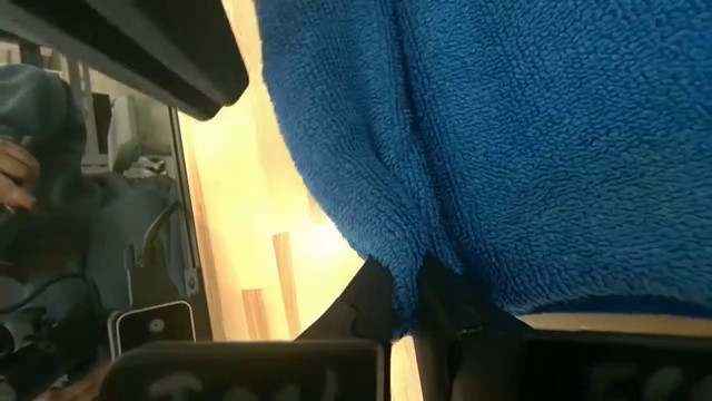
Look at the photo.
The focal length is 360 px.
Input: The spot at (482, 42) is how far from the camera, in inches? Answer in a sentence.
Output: The camera is separated from the spot at (482, 42) by 3.7 inches.
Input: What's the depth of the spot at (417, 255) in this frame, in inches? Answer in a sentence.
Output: The distance between the lens and the spot at (417, 255) is 3.7 inches.
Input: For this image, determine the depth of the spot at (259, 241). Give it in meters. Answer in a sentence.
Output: The spot at (259, 241) appears at a camera distance of 0.180 meters.
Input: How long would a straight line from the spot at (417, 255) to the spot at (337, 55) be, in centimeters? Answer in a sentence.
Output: The actual distance between the spot at (417, 255) and the spot at (337, 55) is close to 6.5 centimeters.
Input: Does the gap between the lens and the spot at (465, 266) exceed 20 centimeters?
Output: no
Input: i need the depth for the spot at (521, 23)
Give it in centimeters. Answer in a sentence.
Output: Along the camera's viewing axis, the spot at (521, 23) is 8.7 centimeters out.
